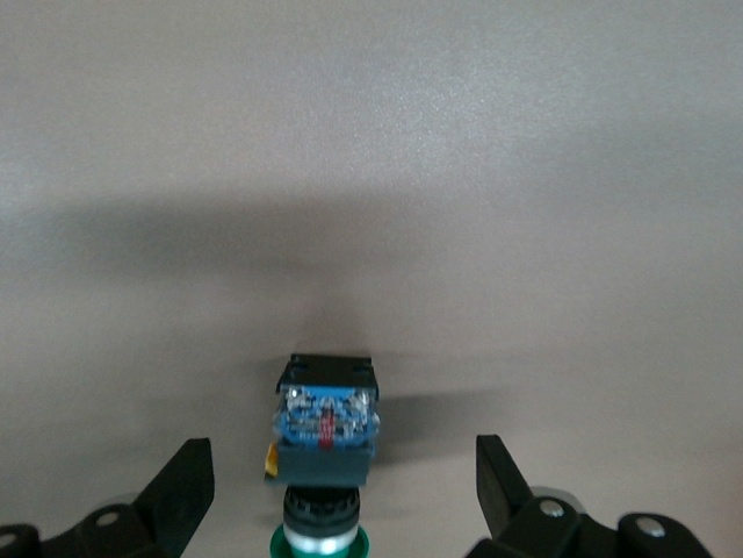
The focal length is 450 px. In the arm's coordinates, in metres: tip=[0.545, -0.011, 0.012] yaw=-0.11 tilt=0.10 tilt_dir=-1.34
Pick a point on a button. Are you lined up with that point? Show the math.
Button: at (324, 435)
Spot straight below the gripper: (344, 444)
Error right in the image ~ -0.006 m
Error up in the image ~ 0.008 m
Image right, in the arm's axes = (cos(yaw), sin(yaw)) = (cos(-0.11), sin(-0.11)) = (0.994, -0.110)
Image up, in the arm's axes = (-sin(yaw), cos(yaw)) = (0.110, 0.994)
Move = error right * image right + error up * image up = -0.006 * (0.994, -0.110) + 0.008 * (0.110, 0.994) = (-0.005, 0.009) m
Target = tip + move = (0.545, -0.011) + (-0.005, 0.009) = (0.540, -0.002) m
Length of the move = sqrt((-0.005)**2 + 0.009**2) = 0.010 m
Lined up (within 0.02 m)? 0.010 < 0.02, so yes
